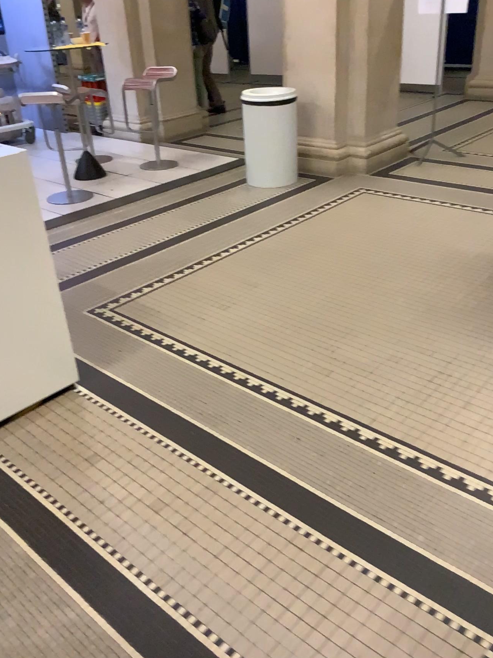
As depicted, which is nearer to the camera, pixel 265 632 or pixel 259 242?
pixel 265 632

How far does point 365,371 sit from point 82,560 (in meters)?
1.37

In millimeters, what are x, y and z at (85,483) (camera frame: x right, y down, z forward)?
(-552, 527, 2098)

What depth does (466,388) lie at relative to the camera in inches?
96.3

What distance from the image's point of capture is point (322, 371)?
2.62 metres

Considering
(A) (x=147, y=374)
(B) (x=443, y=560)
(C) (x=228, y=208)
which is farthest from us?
(C) (x=228, y=208)

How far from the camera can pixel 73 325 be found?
10.2 feet

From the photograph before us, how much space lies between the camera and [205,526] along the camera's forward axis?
190 cm

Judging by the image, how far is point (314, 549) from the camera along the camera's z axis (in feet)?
5.90

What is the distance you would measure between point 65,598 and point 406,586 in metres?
0.93

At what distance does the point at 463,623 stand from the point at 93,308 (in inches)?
92.8

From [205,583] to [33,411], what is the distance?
44.3 inches

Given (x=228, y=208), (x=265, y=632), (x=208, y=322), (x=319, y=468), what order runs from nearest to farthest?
(x=265, y=632)
(x=319, y=468)
(x=208, y=322)
(x=228, y=208)

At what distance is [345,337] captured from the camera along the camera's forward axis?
9.39ft

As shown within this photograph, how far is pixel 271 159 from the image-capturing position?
4.91 m

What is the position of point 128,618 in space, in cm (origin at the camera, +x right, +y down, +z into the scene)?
(-31, 76, 163)

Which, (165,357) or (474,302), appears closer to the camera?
(165,357)

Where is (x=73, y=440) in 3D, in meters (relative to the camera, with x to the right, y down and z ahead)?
(-0.65, 0.42, 2.31)

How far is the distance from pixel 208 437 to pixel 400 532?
77 centimetres

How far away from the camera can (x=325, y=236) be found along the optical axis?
4027mm

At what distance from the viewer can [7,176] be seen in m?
2.10

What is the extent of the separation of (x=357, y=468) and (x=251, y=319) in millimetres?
1158
